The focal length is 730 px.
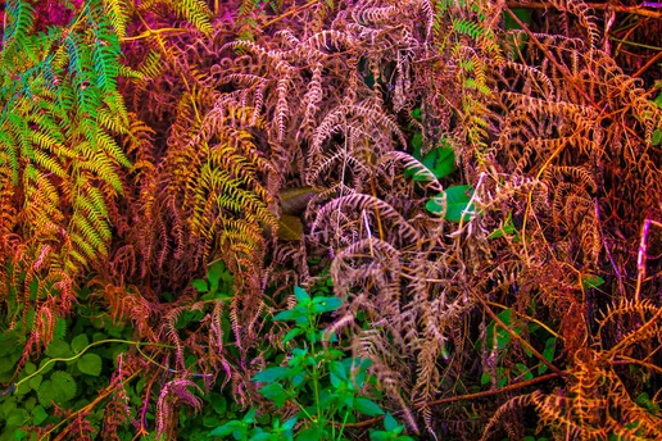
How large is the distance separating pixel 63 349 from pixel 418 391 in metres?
1.22

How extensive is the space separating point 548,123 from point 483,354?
2.69 ft

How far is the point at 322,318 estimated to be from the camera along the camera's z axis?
2.50 m

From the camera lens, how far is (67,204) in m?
2.51

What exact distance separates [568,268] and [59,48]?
5.84 feet

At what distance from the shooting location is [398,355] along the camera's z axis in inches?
80.9

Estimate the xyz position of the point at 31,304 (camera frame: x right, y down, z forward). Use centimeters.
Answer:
(-102, 29, 250)

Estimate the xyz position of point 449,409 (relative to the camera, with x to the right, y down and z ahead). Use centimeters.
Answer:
(36, 58, 224)

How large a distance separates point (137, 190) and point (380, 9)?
1.07m

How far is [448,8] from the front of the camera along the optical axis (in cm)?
241

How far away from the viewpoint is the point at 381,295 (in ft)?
6.54

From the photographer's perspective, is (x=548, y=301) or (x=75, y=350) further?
(x=75, y=350)

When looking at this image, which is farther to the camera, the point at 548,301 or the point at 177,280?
the point at 177,280

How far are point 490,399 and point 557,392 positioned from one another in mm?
306

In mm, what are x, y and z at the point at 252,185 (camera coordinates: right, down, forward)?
(-280, -125, 2592)

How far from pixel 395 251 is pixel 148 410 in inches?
43.1

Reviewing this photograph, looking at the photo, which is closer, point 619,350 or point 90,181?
point 619,350

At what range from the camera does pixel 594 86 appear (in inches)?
94.7

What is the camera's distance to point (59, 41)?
98.2 inches

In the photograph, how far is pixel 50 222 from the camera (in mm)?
2328

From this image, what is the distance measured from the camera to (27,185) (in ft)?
7.72
